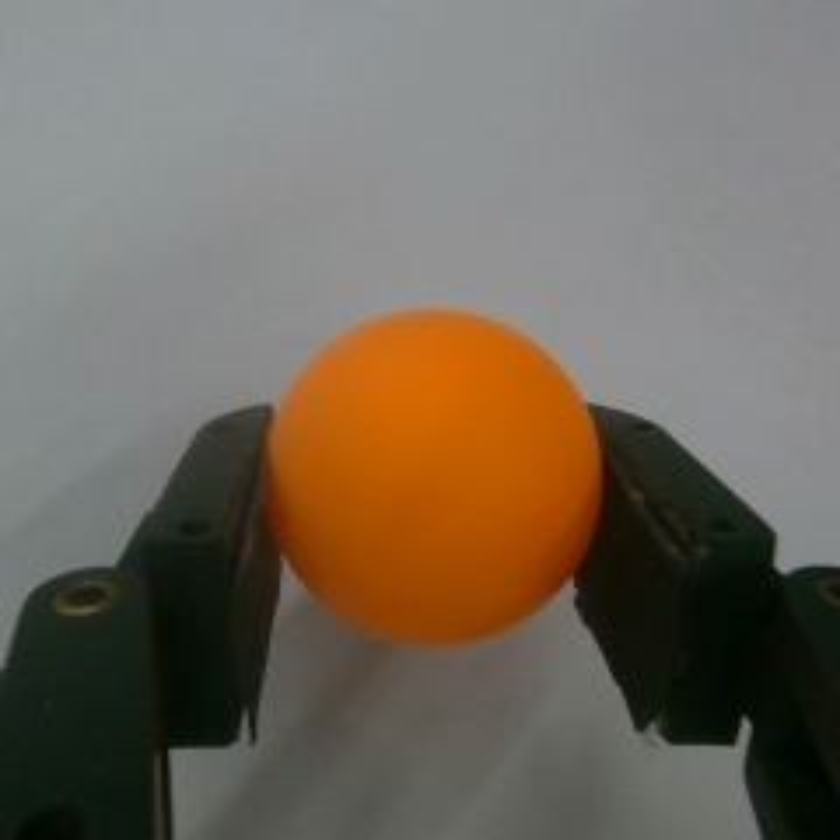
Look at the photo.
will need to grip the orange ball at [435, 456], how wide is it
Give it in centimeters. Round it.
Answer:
Around 4 cm.
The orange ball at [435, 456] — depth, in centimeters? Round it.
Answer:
Around 8 cm.
